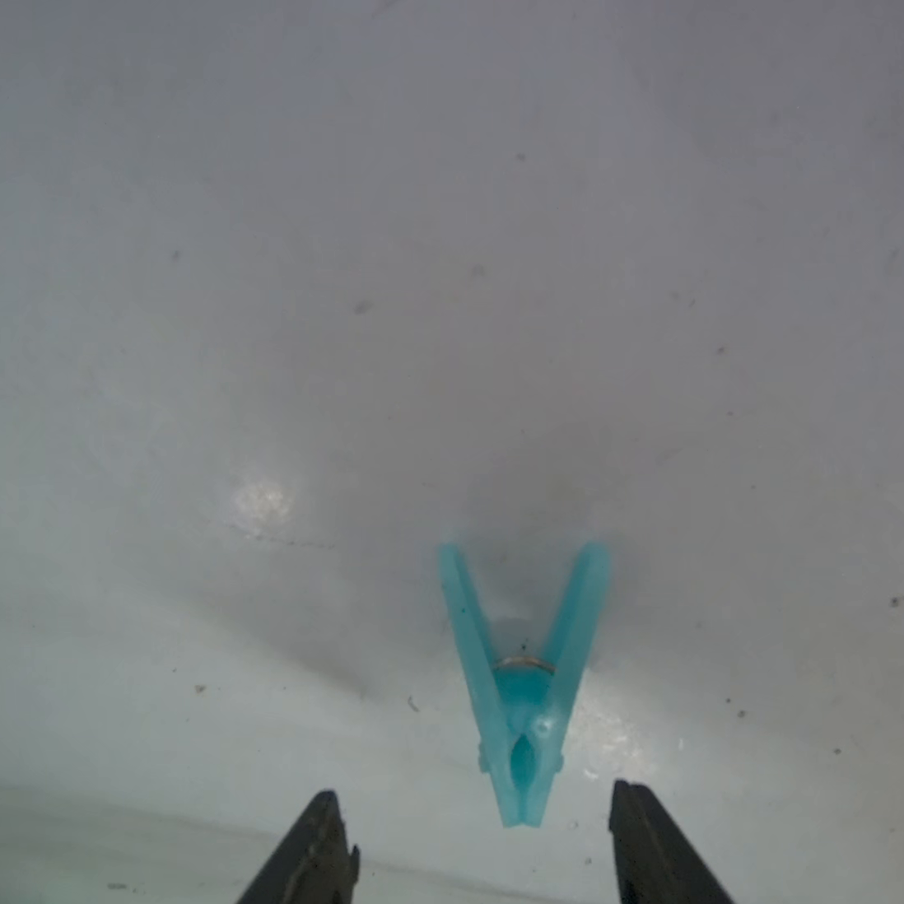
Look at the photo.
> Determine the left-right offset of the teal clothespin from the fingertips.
Right by 0.012 meters.
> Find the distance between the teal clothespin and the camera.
0.111 meters.
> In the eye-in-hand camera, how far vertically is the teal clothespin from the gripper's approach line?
Up by 0.006 meters.
